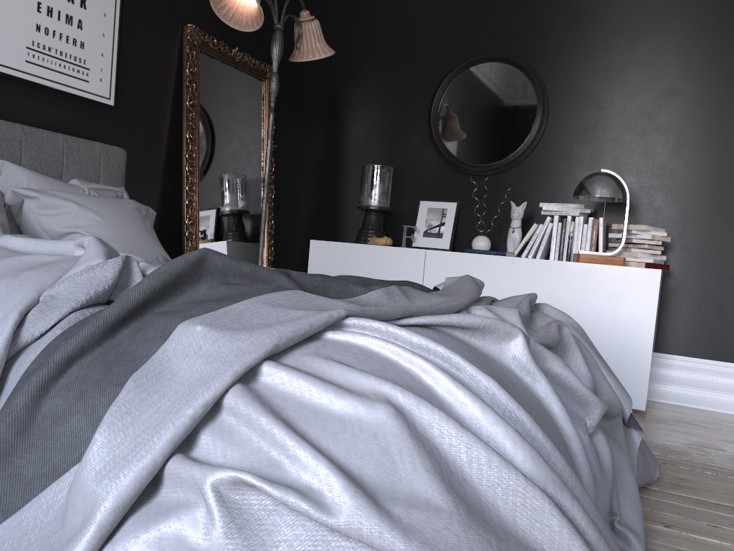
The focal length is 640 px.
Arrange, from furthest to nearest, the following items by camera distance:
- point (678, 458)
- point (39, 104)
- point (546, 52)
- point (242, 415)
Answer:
point (546, 52) > point (39, 104) > point (678, 458) > point (242, 415)

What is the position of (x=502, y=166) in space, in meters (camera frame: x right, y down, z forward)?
(1.00, -0.90, 4.71)

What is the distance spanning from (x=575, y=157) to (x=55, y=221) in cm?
342

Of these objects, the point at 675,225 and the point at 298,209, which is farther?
the point at 298,209

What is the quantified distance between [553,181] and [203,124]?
2486mm

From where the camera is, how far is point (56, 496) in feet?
3.31

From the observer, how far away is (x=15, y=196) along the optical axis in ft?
8.73

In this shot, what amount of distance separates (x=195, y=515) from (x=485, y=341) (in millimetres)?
966

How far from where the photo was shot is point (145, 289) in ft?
4.34

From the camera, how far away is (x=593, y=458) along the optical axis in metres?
1.78

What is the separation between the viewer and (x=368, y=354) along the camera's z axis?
1.23 metres

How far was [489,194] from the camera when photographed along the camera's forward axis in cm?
481

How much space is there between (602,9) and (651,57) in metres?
0.49

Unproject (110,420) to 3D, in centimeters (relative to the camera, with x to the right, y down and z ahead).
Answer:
(-40, 21, 100)

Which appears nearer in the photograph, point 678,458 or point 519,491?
point 519,491

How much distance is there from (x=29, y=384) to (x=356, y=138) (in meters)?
4.43

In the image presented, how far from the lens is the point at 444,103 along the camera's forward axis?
4.93 meters

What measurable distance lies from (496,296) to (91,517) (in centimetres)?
348

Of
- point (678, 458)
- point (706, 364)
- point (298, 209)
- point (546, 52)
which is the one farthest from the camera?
point (298, 209)

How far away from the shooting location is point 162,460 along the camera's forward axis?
95cm

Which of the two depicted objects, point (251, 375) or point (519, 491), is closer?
point (519, 491)

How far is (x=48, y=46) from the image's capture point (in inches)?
126

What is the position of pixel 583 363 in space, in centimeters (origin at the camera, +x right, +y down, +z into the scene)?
(70, 24, 205)
